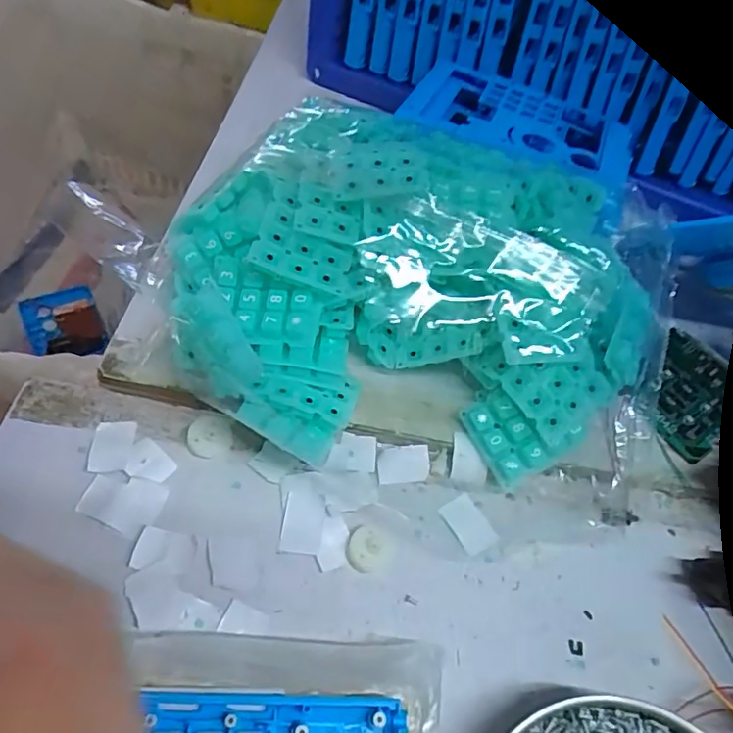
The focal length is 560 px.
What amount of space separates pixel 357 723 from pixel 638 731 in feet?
0.386

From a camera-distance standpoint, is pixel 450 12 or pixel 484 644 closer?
pixel 484 644

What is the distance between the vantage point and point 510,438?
0.305 metres

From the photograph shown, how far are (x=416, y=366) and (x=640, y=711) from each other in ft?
0.620

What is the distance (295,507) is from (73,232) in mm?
1211

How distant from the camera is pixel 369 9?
0.472 m

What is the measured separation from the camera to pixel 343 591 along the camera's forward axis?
0.271 meters

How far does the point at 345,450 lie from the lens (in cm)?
30.9

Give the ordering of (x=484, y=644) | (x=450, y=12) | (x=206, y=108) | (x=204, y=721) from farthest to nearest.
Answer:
(x=206, y=108)
(x=450, y=12)
(x=484, y=644)
(x=204, y=721)

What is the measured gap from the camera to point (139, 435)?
0.299 meters

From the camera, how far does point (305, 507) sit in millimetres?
288

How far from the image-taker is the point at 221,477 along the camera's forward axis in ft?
0.964

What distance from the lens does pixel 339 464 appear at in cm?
30.4

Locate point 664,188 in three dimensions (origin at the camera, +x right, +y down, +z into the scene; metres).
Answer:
(0.249, -0.148, 0.467)

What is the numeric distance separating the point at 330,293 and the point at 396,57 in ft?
0.975

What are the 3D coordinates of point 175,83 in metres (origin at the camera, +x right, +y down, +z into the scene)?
(-0.371, -0.550, 1.090)

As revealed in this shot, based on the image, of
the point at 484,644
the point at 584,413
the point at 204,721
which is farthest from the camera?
the point at 584,413

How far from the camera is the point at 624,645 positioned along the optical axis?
27.6 cm

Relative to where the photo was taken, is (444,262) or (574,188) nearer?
(444,262)

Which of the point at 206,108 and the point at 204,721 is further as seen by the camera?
the point at 206,108

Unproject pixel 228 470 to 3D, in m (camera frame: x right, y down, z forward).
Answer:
(-0.073, 0.055, 0.297)

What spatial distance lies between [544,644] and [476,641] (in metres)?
0.034

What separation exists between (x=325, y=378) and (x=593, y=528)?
168 millimetres
